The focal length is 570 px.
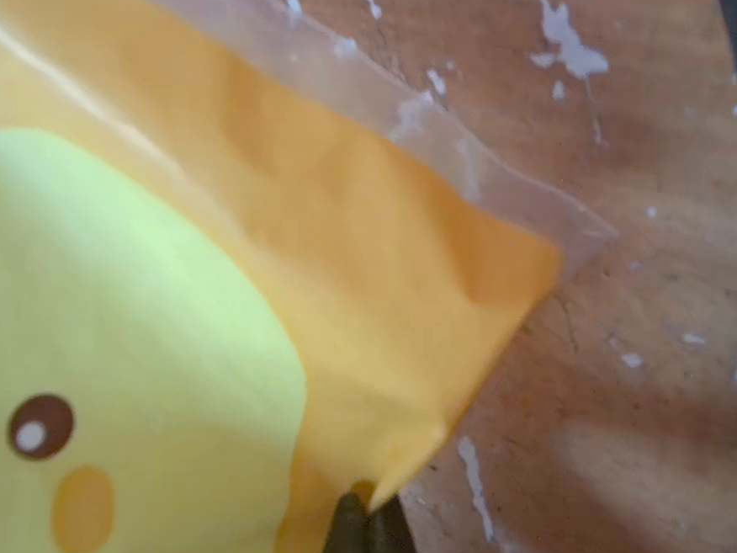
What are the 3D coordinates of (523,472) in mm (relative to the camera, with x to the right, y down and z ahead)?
(32, 37, 121)

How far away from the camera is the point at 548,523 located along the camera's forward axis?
11.9cm

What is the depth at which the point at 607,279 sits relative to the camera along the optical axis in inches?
4.47

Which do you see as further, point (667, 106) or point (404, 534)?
point (667, 106)

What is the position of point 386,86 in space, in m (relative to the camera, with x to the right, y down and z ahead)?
(0.005, -0.045, 0.138)

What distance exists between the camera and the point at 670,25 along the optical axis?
107mm

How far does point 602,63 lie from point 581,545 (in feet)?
0.294

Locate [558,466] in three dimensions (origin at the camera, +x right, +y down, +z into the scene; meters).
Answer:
(0.038, 0.034, 0.118)

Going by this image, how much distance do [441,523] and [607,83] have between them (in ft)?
0.309

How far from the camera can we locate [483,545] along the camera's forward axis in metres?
0.125

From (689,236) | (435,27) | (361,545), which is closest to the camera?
(361,545)

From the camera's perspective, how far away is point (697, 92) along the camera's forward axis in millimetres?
105

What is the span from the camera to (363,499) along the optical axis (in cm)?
9.5

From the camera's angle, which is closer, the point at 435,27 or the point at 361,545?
the point at 361,545

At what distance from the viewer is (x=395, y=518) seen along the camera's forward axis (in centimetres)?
9.1

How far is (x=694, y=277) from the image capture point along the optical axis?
0.106 metres

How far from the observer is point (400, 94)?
0.445 ft

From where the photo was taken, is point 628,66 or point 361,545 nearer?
point 361,545

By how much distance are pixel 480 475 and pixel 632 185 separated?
2.53 inches

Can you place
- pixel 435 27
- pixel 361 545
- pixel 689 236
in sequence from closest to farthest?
pixel 361 545
pixel 689 236
pixel 435 27

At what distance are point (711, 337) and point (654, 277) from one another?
0.044ft

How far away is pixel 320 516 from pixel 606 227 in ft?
0.244

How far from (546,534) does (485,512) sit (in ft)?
0.041
